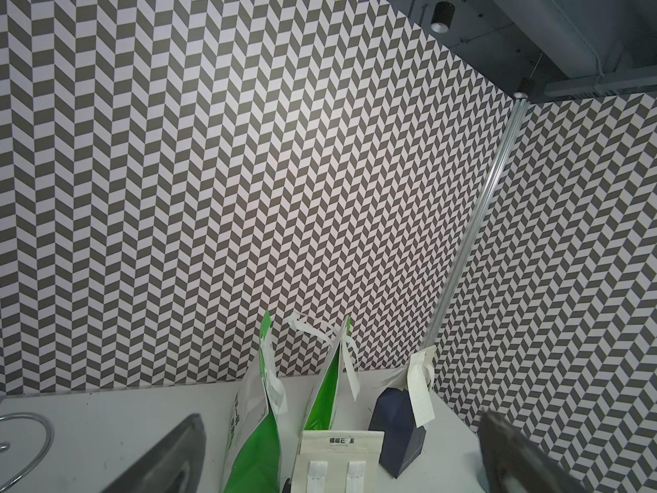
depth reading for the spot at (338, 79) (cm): 62.0
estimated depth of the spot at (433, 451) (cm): 69.0
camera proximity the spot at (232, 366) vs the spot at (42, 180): spot at (42, 180)
